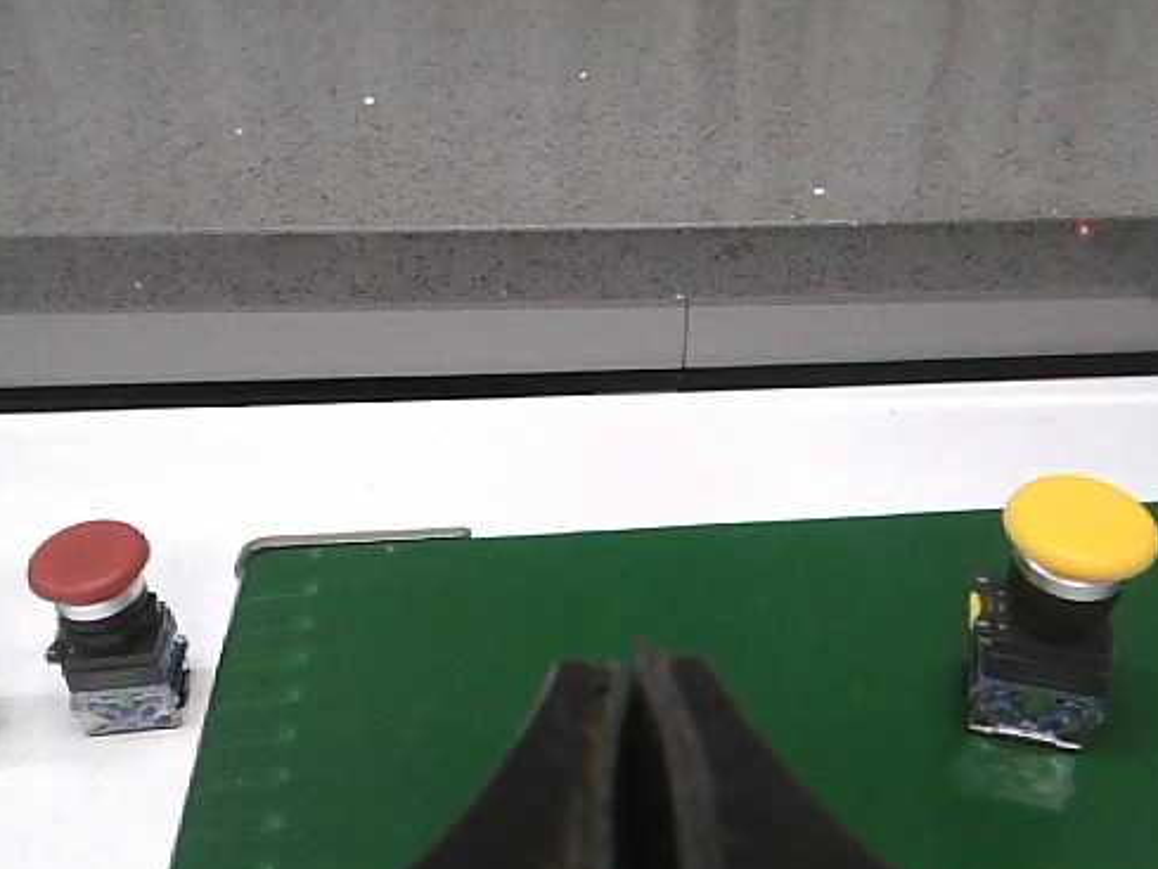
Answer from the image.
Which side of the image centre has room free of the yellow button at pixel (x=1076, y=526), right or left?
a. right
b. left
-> b
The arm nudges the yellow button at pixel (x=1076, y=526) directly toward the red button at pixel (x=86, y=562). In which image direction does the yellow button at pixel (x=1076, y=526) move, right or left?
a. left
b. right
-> a
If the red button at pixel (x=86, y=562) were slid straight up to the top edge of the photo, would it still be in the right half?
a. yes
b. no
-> b
